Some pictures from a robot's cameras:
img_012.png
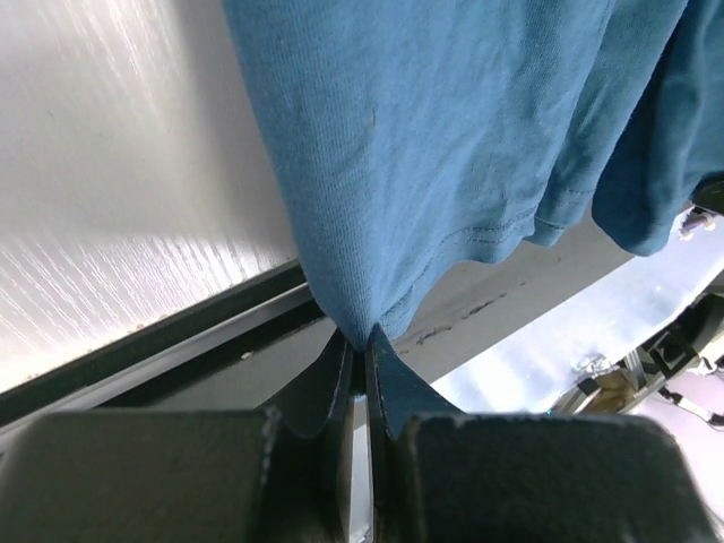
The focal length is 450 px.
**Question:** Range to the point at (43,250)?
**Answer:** 104 mm.

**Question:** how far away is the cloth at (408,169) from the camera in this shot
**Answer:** 128 mm.

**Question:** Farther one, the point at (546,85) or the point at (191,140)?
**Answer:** The point at (546,85).

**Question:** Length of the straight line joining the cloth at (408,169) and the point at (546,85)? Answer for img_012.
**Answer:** 52 mm.

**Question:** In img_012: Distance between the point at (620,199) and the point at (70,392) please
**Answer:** 219 mm.

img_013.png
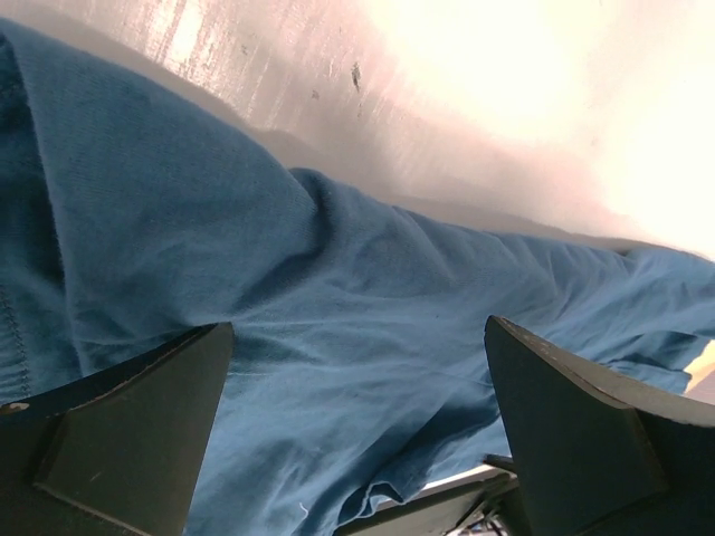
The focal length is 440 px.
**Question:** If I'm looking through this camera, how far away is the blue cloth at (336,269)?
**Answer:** 128 mm.

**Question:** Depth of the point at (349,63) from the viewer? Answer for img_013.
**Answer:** 125 mm.

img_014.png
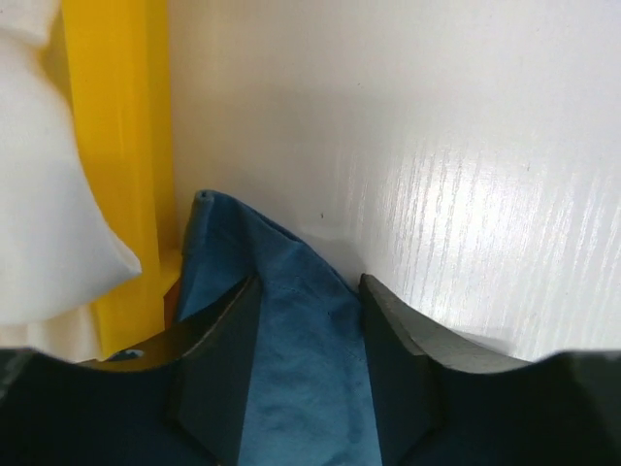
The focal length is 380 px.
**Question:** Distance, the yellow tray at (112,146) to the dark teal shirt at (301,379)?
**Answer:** 117 mm.

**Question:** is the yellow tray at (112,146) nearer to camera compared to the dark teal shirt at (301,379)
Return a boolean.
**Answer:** True

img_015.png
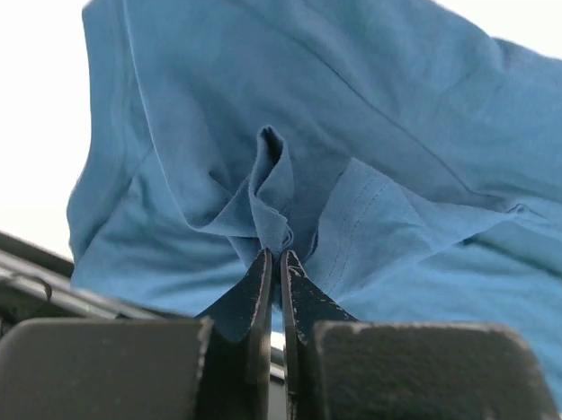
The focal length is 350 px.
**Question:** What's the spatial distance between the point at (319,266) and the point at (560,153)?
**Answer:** 166 mm.

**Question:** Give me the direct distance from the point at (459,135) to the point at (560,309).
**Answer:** 157 mm.

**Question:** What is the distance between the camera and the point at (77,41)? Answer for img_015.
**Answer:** 232 mm.

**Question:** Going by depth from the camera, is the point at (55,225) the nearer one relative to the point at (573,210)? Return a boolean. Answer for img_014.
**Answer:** True

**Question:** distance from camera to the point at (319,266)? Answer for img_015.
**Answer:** 217 mm.

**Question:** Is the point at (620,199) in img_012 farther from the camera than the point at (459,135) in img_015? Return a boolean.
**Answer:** False

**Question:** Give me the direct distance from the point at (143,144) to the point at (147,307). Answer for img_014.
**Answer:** 38 mm.

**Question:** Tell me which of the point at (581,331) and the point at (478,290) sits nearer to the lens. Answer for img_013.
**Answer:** The point at (478,290).

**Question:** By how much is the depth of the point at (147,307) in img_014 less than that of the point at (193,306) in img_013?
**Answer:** 24 mm.

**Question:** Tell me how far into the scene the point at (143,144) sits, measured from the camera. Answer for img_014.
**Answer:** 85 mm.

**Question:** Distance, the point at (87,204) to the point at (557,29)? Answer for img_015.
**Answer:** 317 mm.

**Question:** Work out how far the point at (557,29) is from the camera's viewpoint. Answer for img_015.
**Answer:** 201 mm.

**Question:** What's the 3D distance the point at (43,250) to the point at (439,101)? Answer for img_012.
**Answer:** 106 mm.

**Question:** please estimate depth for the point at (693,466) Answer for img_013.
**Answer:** 56 mm.

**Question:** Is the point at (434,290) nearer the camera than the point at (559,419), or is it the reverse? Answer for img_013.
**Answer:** The point at (559,419).

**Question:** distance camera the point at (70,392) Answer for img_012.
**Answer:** 138 mm.

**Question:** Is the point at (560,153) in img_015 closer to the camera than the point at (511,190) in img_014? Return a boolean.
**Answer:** False

